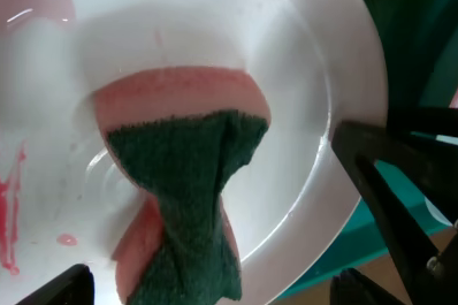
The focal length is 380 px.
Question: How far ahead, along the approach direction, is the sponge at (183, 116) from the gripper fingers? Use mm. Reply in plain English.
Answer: Projected onto the approach axis, the distance from the fingertips to the sponge at (183, 116) comes to 24 mm.

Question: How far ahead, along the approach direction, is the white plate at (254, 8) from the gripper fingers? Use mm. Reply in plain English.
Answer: Projected onto the approach axis, the distance from the fingertips to the white plate at (254, 8) comes to 56 mm.

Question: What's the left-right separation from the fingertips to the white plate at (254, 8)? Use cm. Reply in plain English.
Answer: The arm's lateral step to align the jaws with the white plate at (254, 8) is 1.4 cm right.

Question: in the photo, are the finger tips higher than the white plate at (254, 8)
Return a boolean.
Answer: False.

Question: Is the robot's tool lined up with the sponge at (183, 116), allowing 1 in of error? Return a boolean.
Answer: False

